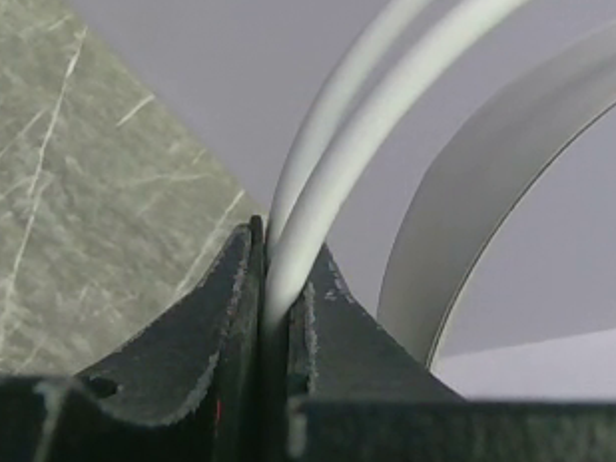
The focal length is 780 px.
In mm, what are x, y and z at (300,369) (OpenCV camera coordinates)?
(-1, 14, 83)

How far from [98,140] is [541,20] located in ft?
1.277

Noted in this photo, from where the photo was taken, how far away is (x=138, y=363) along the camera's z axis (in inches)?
3.22

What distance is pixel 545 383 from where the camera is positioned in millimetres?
963

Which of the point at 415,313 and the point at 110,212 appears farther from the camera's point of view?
the point at 110,212

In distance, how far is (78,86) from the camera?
672 millimetres

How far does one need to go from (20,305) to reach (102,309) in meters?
0.078

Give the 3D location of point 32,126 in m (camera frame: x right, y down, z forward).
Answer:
(-0.220, -0.084, 0.622)

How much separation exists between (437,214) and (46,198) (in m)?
0.526

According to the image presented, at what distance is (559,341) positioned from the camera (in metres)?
0.982

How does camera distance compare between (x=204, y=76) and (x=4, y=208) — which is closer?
(x=4, y=208)

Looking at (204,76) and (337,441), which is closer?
(337,441)

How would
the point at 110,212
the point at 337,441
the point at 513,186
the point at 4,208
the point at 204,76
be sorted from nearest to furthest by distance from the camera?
1. the point at 337,441
2. the point at 513,186
3. the point at 4,208
4. the point at 110,212
5. the point at 204,76

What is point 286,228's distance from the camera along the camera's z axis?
4.47 inches

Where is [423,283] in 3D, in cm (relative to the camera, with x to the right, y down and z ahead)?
(2.1, 0.9, 14.2)

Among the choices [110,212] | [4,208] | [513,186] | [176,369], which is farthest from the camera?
[110,212]

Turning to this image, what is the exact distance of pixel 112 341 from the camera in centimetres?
64.5

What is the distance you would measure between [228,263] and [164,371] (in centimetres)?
3.8

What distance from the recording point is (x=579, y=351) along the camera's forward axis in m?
0.960

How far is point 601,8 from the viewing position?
1.952ft

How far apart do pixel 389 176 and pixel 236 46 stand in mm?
210

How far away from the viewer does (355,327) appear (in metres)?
0.095

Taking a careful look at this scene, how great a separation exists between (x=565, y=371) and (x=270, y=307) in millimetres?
921
